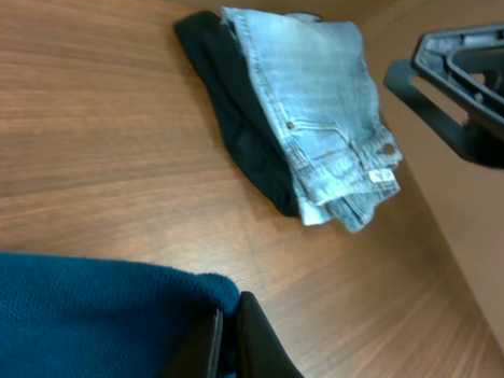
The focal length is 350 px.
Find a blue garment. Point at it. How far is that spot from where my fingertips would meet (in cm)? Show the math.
Where the fingertips would meet: pixel (229, 308), depth ≈ 9.5 cm
Blue garment: pixel (312, 83), depth ≈ 44.7 cm
Forward = object depth - fingertip depth = 44.7 - 9.5 = 35.2 cm
Right of the fingertips ≈ 10.3 cm
Down from the fingertips ≈ -16.4 cm
Total distance = √(forward² + right² + down²) = √(35.2² + 10.3² + (-16.4)²) = 40.2 cm
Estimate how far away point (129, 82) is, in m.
0.37
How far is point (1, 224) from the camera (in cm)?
24.8
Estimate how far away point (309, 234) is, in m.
0.44
